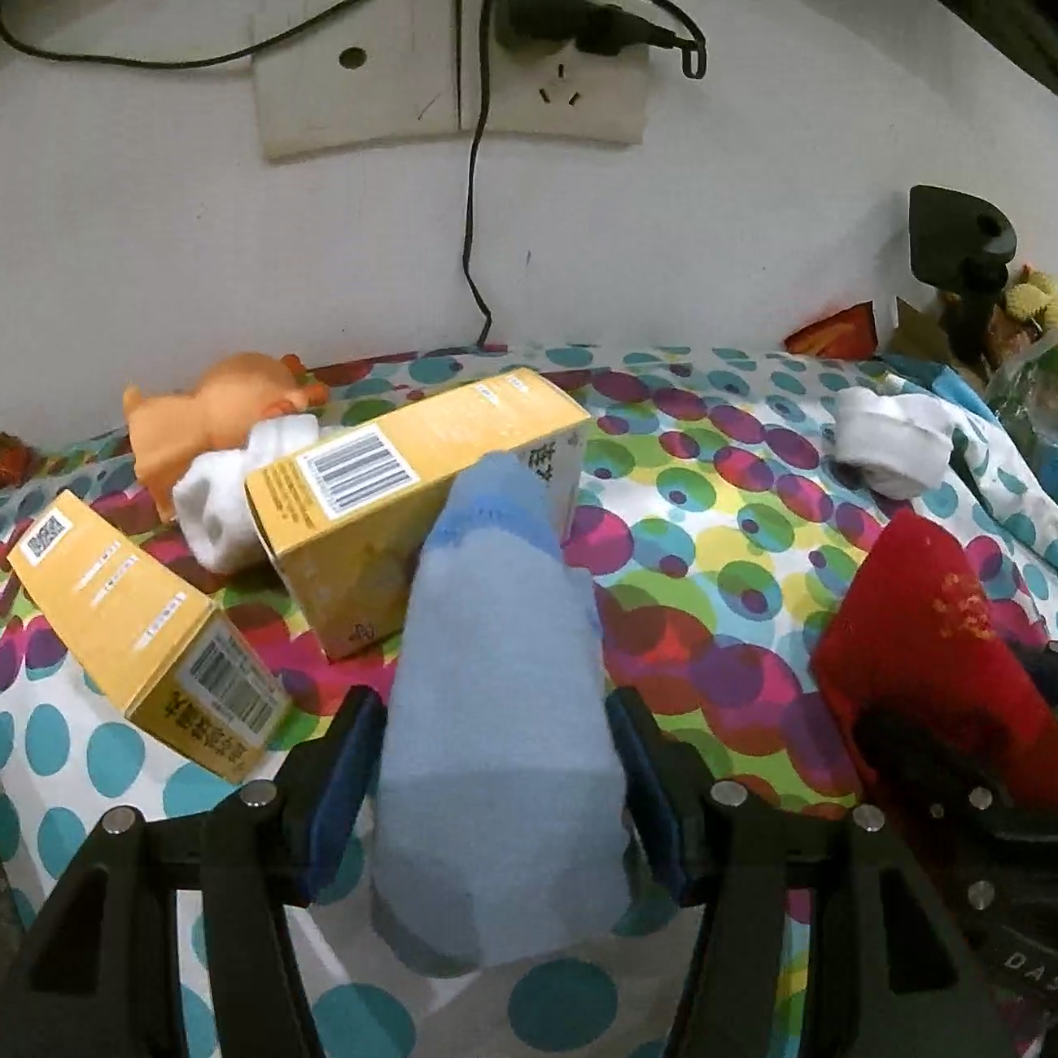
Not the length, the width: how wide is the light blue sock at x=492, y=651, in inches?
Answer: 1.6 inches
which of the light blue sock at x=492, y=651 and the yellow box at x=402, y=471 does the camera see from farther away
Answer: the yellow box
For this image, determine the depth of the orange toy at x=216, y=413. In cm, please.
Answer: 15.5 centimetres
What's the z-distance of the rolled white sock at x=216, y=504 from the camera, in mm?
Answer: 124 millimetres
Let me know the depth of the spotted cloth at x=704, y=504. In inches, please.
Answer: 7.0 inches
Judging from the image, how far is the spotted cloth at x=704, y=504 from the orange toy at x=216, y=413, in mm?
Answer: 184 millimetres
